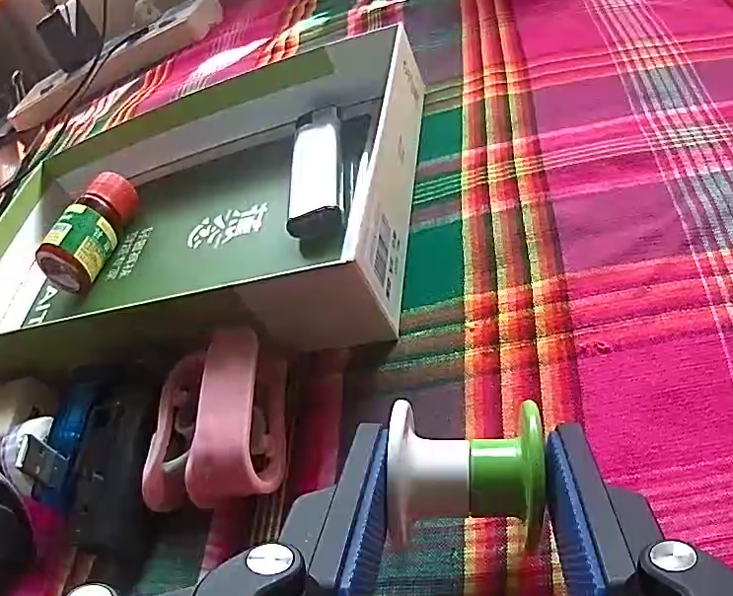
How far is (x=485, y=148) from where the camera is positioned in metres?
0.23

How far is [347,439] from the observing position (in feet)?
0.55

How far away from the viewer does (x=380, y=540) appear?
0.10 metres

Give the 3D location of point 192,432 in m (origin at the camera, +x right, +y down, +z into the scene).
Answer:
(-0.053, 0.040, 0.175)

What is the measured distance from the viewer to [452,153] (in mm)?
235

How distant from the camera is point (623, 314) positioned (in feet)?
0.51

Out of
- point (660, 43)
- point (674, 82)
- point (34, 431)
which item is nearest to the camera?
point (34, 431)

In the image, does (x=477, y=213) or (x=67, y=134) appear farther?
(x=67, y=134)

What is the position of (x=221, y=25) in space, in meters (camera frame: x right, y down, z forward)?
(-0.138, -0.243, 0.500)

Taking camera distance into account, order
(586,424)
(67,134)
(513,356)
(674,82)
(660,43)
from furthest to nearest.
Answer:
(67,134) > (660,43) > (674,82) > (513,356) > (586,424)

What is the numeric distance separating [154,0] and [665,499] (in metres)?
0.60

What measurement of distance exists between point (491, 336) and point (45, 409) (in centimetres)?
17.9

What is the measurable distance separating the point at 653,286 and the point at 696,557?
10.3 cm

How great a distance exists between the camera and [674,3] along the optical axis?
0.26m

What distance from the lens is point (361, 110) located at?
27.7cm

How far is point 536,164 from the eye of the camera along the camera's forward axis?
0.687 ft

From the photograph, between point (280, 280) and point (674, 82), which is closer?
point (280, 280)

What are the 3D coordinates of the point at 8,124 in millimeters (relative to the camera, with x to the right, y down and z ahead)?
(-467, -213, 657)

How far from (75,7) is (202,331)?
0.51 metres

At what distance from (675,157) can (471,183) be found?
0.07m

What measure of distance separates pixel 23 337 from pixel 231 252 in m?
0.09

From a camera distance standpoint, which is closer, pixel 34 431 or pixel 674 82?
pixel 34 431

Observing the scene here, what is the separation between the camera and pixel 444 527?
0.14 m
